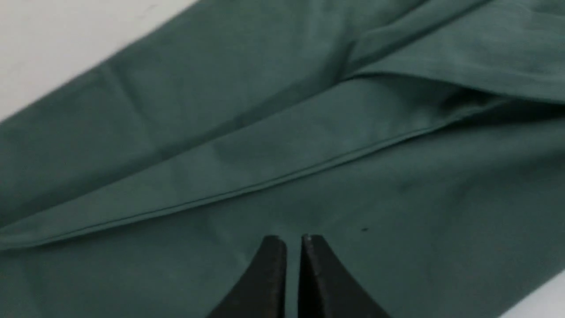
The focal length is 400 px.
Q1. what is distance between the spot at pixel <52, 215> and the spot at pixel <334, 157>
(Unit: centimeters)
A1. roughly 16.0 centimeters

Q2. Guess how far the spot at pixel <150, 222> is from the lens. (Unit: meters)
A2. roughly 0.225 meters

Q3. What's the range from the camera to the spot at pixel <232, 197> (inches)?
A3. roughly 8.8 inches

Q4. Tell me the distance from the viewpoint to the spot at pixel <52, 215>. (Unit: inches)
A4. roughly 8.8 inches

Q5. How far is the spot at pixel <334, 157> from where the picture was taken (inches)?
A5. roughly 8.4 inches

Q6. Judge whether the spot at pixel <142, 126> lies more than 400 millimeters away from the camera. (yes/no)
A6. no

